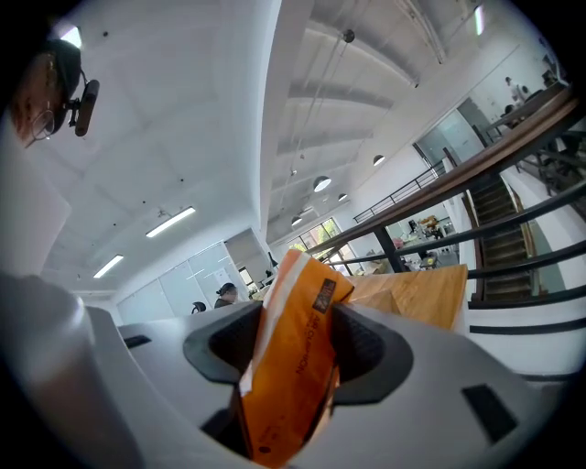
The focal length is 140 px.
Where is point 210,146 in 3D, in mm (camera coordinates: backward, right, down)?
(-2388, -1786, -1868)

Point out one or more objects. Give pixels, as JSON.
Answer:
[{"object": "pack", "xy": [293, 365]}]

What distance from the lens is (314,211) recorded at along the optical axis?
21.915 ft

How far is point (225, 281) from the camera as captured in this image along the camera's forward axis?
11.123 feet

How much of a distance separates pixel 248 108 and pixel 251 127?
0.715ft

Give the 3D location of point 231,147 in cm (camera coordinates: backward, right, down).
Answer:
(-272.1, -144.7, -197.5)

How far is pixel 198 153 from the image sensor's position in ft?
7.727

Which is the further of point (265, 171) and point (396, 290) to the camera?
point (265, 171)

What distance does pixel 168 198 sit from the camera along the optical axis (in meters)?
2.736

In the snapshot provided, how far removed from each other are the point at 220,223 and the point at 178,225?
4.497ft

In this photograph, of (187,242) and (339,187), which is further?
(339,187)

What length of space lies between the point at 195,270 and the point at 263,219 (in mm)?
2359

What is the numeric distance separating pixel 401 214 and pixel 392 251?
254 mm

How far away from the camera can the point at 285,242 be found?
6744 mm

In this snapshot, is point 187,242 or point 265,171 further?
point 187,242

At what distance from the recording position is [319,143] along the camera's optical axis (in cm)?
401.9

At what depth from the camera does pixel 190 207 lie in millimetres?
2415

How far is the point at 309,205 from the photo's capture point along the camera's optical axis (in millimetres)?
6770
